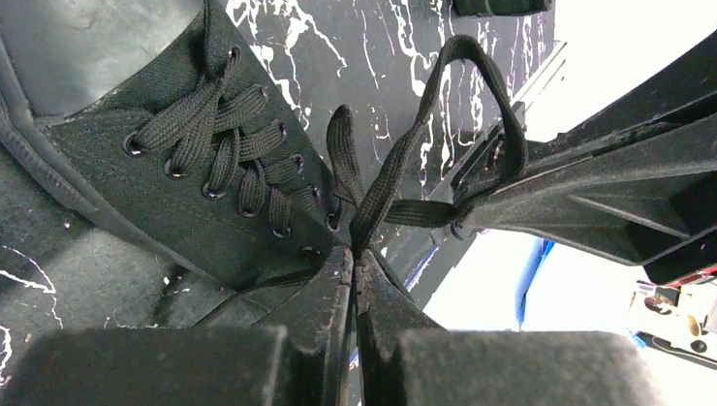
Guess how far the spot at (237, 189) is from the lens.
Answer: Roughly 16.6 centimetres.
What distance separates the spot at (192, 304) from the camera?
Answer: Roughly 21.3 centimetres.
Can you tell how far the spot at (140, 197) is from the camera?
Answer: Roughly 14.7 centimetres.
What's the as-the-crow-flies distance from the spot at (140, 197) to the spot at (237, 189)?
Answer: Roughly 3.5 centimetres.
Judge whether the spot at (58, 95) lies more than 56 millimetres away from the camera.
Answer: Yes.
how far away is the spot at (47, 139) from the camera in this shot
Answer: Roughly 12.3 centimetres.
